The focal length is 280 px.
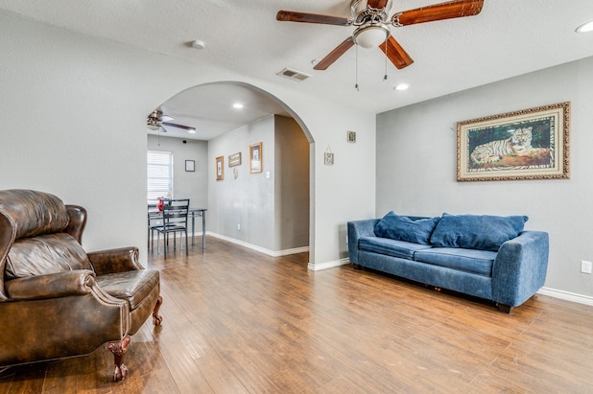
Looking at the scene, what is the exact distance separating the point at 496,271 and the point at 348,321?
1.47 meters

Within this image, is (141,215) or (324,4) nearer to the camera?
(324,4)

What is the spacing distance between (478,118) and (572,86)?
86 cm

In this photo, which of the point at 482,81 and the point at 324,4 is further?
the point at 482,81

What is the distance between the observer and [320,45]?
2.53 meters

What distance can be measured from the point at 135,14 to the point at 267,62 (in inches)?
47.0

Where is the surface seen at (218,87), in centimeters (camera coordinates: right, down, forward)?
(-104, -145, 372)

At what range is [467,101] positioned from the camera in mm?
3618

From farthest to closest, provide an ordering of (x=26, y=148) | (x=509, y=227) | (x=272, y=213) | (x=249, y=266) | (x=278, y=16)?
(x=272, y=213) → (x=249, y=266) → (x=509, y=227) → (x=26, y=148) → (x=278, y=16)

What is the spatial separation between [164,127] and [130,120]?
338 centimetres

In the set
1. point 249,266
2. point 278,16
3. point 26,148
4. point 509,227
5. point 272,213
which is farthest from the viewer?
point 272,213

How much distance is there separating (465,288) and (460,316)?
426 mm

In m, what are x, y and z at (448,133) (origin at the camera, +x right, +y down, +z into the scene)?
(2.09, -0.87, 3.82)

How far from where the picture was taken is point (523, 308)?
2.67 meters

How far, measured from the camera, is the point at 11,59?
6.86 ft

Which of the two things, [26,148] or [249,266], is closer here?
[26,148]

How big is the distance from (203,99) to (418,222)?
11.6ft

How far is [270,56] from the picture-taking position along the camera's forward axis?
2.74m

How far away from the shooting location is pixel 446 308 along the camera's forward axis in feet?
8.81

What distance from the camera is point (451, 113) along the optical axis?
3785 mm

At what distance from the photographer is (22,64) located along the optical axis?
2.13 m

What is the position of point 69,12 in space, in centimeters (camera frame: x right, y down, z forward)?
(-170, -138, 210)

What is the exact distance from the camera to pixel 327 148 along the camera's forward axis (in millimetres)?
4105
